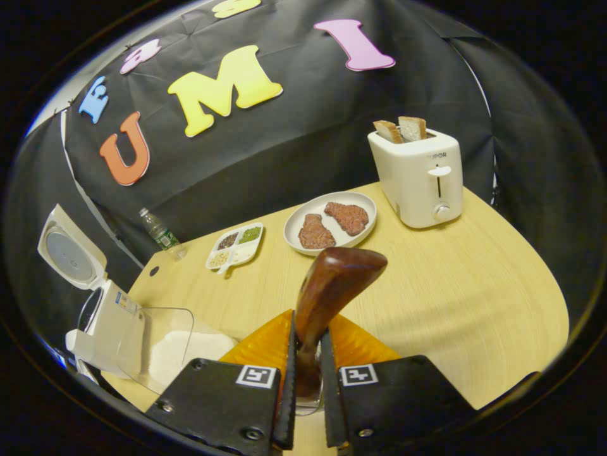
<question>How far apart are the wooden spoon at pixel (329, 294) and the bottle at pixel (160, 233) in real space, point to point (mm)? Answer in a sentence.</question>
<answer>The actual distance between the wooden spoon at pixel (329, 294) and the bottle at pixel (160, 233) is close to 655 mm.</answer>
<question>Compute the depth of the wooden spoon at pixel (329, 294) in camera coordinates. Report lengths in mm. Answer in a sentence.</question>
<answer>The estimated depth of the wooden spoon at pixel (329, 294) from the camera is 78 mm.</answer>
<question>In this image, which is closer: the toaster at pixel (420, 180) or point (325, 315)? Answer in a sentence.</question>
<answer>Between the toaster at pixel (420, 180) and point (325, 315), the lens is nearest to point (325, 315).</answer>
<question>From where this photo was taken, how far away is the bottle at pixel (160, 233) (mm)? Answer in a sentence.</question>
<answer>The scene depth at the bottle at pixel (160, 233) is 536 mm.</answer>
